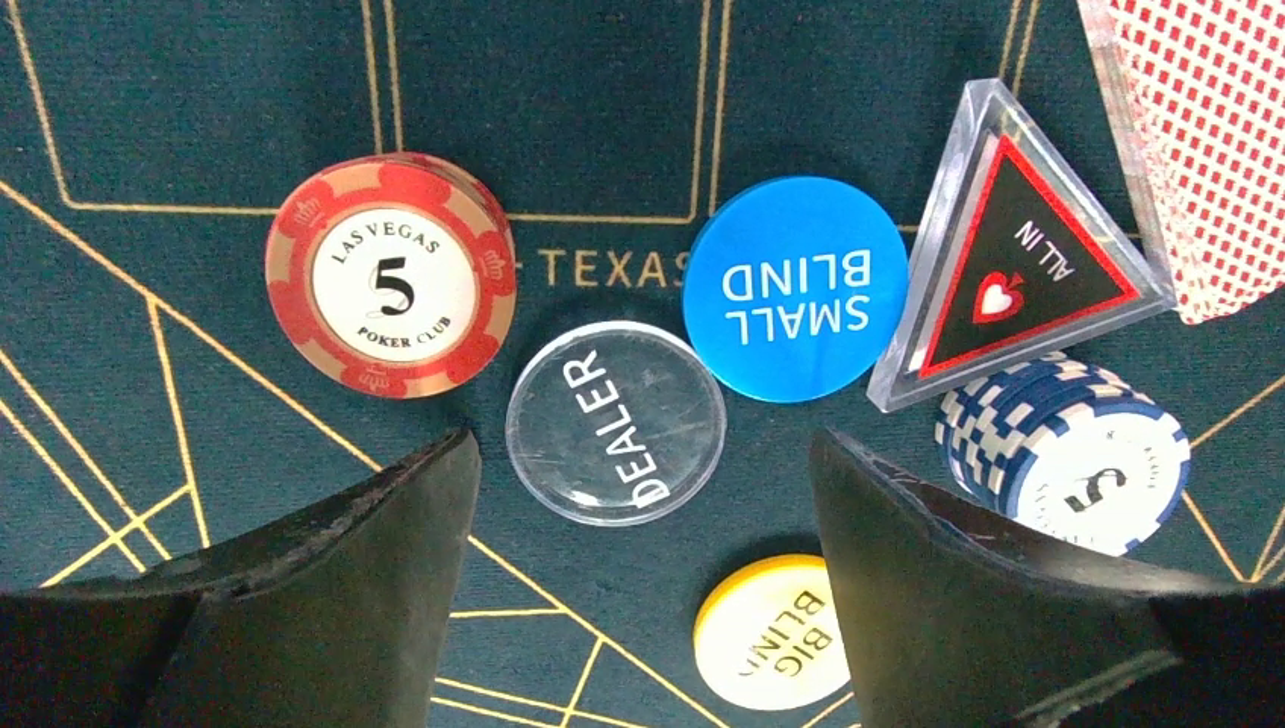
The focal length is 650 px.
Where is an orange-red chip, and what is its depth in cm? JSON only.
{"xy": [390, 241], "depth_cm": 10.5}
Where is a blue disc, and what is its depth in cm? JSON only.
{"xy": [796, 281], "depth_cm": 13.9}
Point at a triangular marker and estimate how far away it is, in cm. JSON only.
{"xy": [1032, 276], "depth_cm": 14.1}
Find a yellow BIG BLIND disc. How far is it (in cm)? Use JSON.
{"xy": [764, 637], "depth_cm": 17.5}
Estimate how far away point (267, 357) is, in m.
0.139
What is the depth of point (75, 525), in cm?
14.8
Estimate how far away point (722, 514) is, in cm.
16.6
